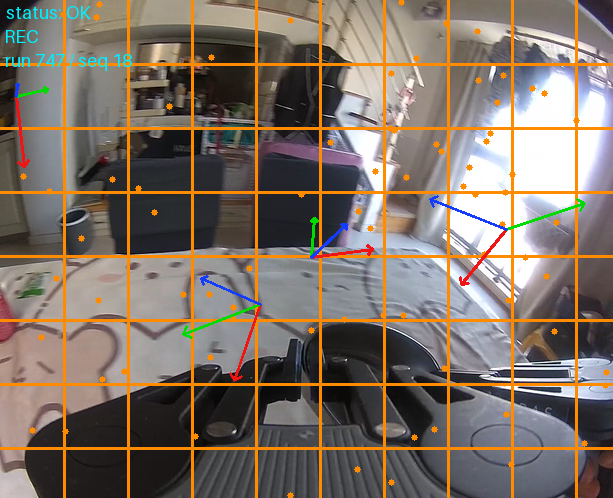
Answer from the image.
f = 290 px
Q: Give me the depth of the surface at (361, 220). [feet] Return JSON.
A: {"estimate_ft": 8.3}
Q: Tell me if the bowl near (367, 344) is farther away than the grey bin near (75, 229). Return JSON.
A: {"estimate": false}
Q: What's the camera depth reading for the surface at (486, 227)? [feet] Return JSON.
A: {"estimate_ft": 7.9}
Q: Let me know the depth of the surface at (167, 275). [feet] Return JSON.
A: {"estimate_ft": 1.6}
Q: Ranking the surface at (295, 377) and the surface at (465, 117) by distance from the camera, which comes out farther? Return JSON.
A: {"estimate": "surface at (465, 117)"}
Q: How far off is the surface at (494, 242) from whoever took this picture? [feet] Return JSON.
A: {"estimate_ft": 7.6}
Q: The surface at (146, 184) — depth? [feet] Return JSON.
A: {"estimate_ft": 2.4}
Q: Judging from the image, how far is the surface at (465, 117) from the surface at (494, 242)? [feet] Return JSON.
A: {"estimate_ft": 4.1}
